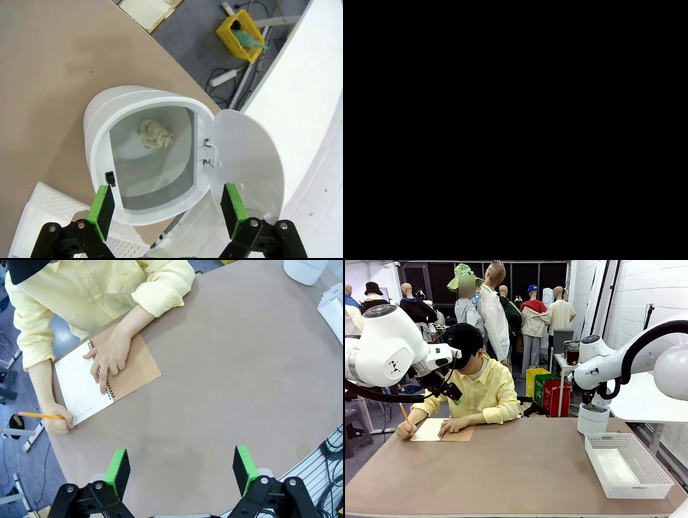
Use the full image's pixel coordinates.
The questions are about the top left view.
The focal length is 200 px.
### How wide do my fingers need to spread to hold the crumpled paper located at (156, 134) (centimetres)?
It measures about 5.2 centimetres.

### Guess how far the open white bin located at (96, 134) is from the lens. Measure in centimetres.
Roughly 14.7 centimetres from the viewpoint.

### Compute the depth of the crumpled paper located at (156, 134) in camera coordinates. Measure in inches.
Roughly 11.2 inches.

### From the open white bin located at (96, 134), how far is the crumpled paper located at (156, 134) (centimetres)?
It's about 14.3 centimetres.

